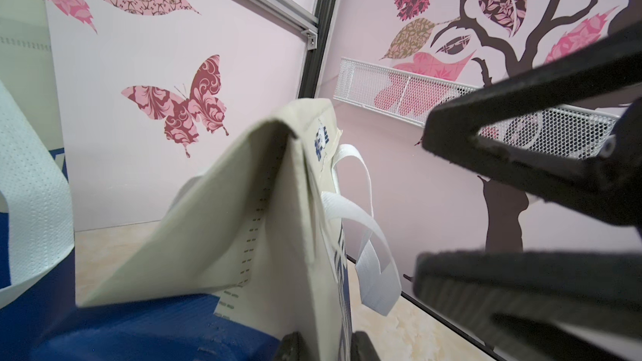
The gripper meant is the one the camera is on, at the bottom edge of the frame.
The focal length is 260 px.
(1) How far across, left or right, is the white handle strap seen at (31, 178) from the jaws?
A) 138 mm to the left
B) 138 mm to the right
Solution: A
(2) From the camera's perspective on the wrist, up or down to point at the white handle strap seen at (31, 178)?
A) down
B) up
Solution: B
